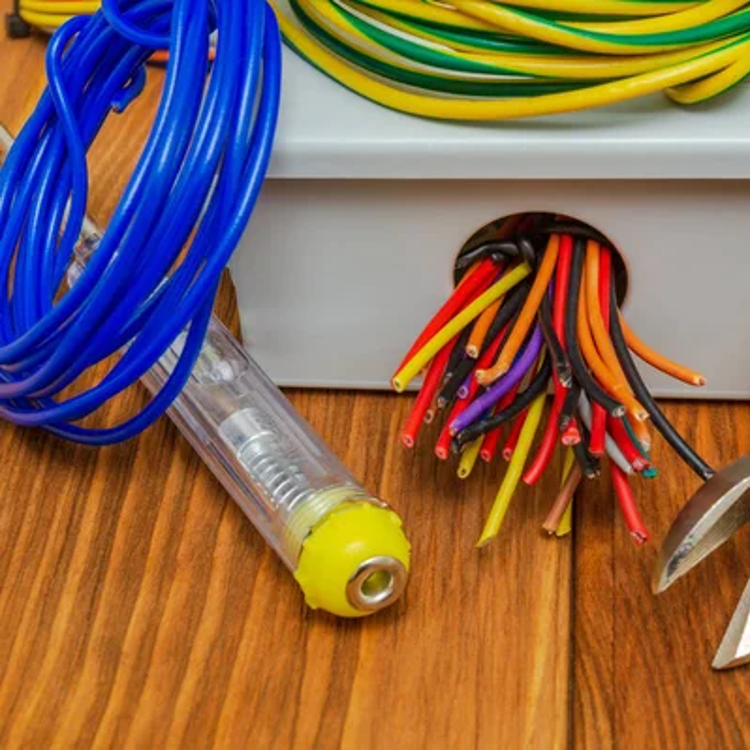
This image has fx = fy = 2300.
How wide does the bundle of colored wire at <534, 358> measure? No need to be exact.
0.06 m
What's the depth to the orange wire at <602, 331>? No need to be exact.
0.37 m
